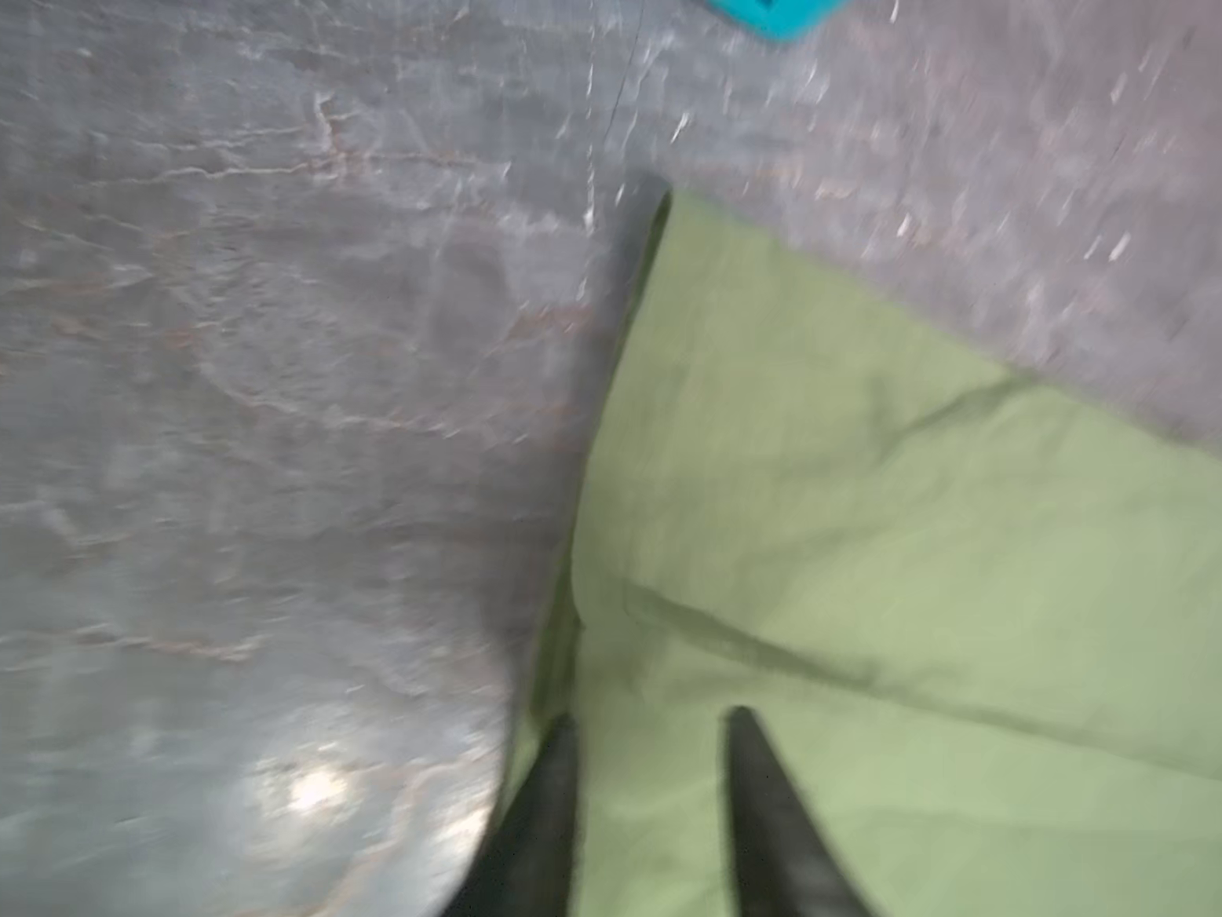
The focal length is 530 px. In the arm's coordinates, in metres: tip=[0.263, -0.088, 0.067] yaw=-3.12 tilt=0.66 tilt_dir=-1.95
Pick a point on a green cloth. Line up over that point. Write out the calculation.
Green cloth: pixel (1059, 645)
Spot straight below the gripper: (588, 676)
Error right in the picture ≈ 0.160 m
Error up in the picture ≈ 0.001 m
Picture right, in the arm's axes = (cos(yaw), sin(yaw)) = (cos(-3.12), sin(-3.12)) = (-1.000, -0.022)
Picture up, in the arm's axes = (-sin(yaw), cos(yaw)) = (0.022, -1.000)
Move = error right × picture right + error up × picture up = 0.160 × (-1.000, -0.022) + 0.001 × (0.022, -1.000) = (-0.160, -0.005) m
Goal = tip + move = (0.263, -0.088) + (-0.160, -0.005) = (0.103, -0.093) m
Length of the move = √((-0.160)² + (-0.005)²) = 0.160 m
Lined up before moving (within 0.02 m)? 0.160 ≥ 0.02, so no
